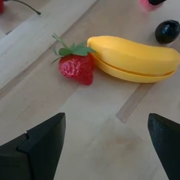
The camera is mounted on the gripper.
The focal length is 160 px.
For alignment with the dark berry at (167, 31), how much vertical motion in the tool frame does the gripper need (m)?
up by 0.057
Quick one: is the yellow banana at (134, 59) leftward of the tool tip?
No.
Could you tell me the side and height adjustment to line the gripper up with the strawberry at (77, 65) (m)?
left by 0.023 and up by 0.030
